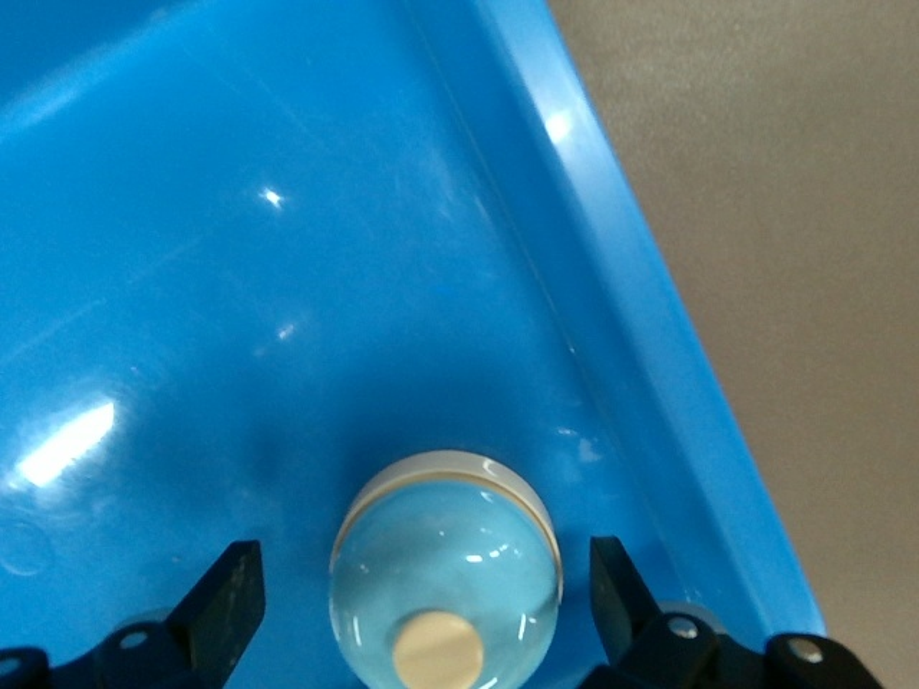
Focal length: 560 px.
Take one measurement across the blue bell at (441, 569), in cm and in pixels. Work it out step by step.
Real size: about 5.8 cm
Opposite edges: (330, 569), (562, 569)
Size in the image = 562 - 330 = 232 px
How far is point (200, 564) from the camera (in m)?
0.162
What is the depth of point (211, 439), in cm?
15.6
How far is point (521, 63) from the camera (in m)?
0.111
